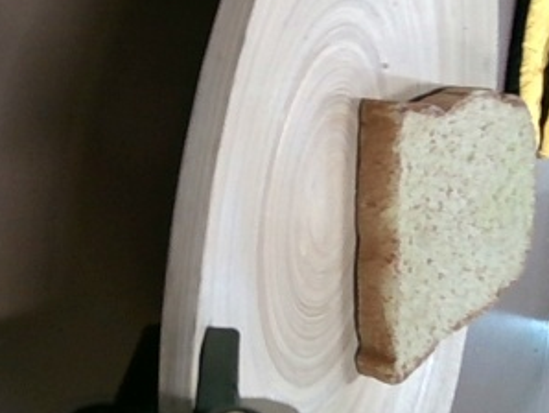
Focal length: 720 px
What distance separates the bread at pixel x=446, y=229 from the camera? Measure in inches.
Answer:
12.6
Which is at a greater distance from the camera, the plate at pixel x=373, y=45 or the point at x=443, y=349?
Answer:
point at x=443, y=349
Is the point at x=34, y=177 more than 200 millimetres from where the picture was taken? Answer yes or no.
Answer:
no
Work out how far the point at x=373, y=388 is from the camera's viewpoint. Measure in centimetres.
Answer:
32.0
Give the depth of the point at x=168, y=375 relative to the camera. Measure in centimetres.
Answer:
13.4
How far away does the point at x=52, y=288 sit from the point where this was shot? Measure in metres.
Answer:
0.176
